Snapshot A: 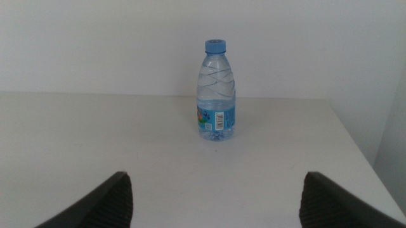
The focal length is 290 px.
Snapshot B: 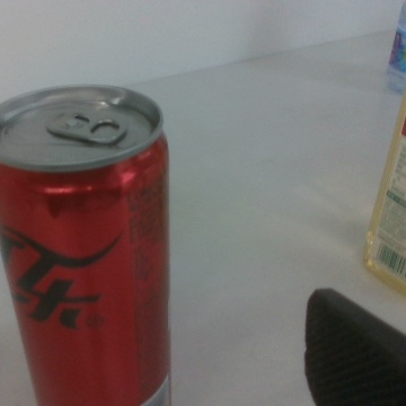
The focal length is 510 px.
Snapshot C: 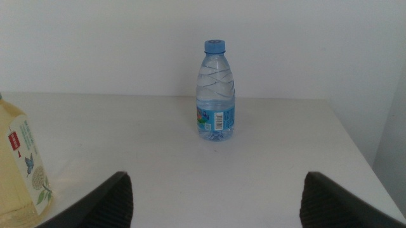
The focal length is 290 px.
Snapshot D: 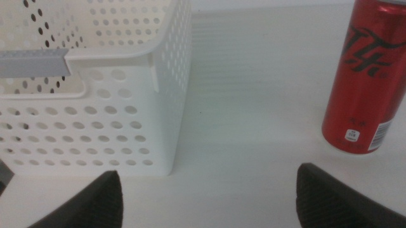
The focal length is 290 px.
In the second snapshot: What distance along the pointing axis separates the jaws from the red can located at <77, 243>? 2.3 cm
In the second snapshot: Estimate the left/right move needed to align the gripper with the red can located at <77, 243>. Left by 2.0 cm
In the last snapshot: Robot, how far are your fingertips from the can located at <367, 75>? 16.8 cm
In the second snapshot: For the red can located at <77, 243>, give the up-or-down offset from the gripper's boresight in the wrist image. Up by 1.3 cm
